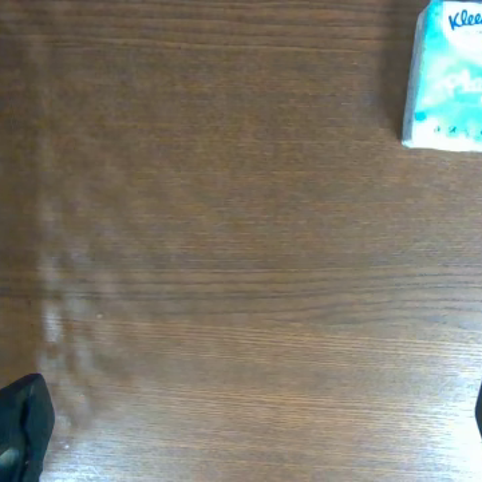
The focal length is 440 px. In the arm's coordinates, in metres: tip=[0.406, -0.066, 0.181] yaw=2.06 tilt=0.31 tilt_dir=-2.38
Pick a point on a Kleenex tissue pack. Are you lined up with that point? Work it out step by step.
Kleenex tissue pack: at (470, 34)
Spot straight below the gripper: (291, 247)
Error right in the image: about 0.093 m
Error up in the image: about 0.121 m
Image right, in the arm's axes = (cos(yaw), sin(yaw)) = (cos(2.06), sin(2.06)) = (-0.470, 0.883)
Image up, in the arm's axes = (-sin(yaw), cos(yaw)) = (-0.883, -0.470)
Move = error right * image right + error up * image up = 0.093 * (-0.470, 0.883) + 0.121 * (-0.883, -0.470) = (-0.151, 0.025) m
Goal = tip + move = (0.406, -0.066) + (-0.151, 0.025) = (0.255, -0.041) m
Length of the move = sqrt((-0.151)^2 + 0.025^2) = 0.153 m
Lined up (within 0.02 m)? 0.153 >= 0.02, so no
